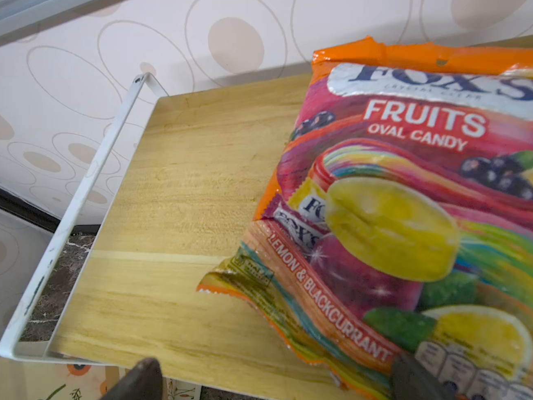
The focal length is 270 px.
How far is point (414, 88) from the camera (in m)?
0.119
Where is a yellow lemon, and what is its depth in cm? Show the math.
Pixel: (477, 331)
Edge pixels: (469, 359), (491, 307)
Size in pixels = √((491 − 469)² + (359 − 307)²) = 56 px
True size ≈ 1.7 cm
Distance from the camera = focal length × true size / size in pixels = 270 × 1.7 / 56 = 8.2 cm
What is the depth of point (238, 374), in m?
0.127
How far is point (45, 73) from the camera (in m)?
0.337
